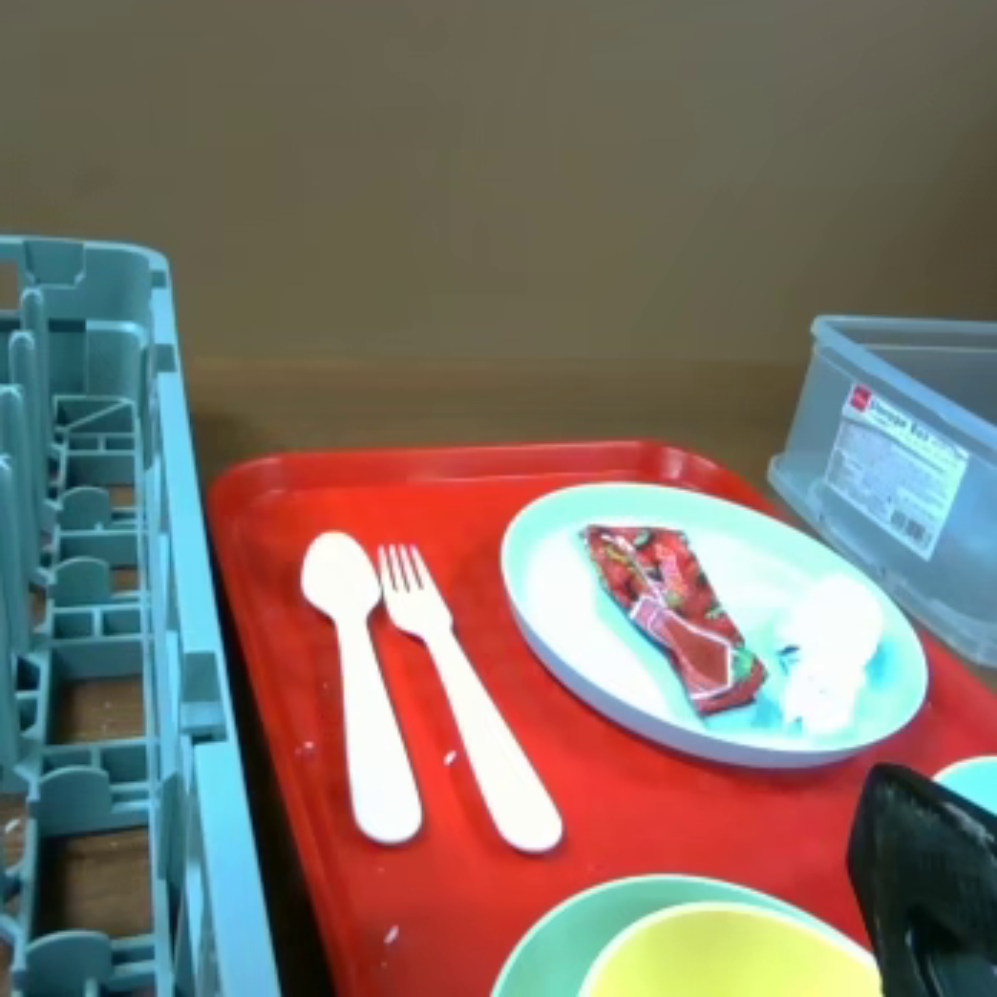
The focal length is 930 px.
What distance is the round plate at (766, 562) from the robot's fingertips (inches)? The fingertips are 16.2 inches from the round plate at (766, 562).
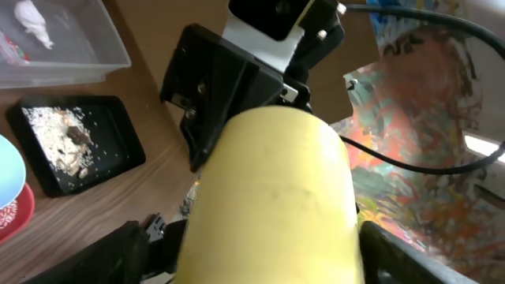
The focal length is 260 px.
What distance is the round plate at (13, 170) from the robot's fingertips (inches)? The fingertips are 16.7 inches from the round plate at (13, 170).
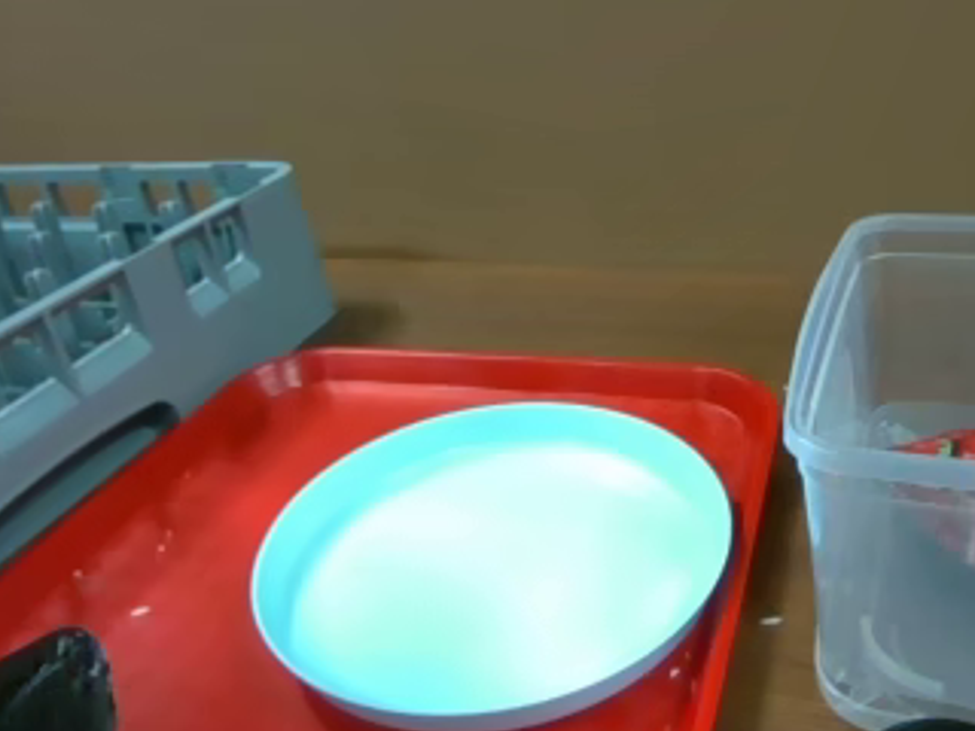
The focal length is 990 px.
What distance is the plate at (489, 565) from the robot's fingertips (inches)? The fingertips are 12.1 inches from the plate at (489, 565).
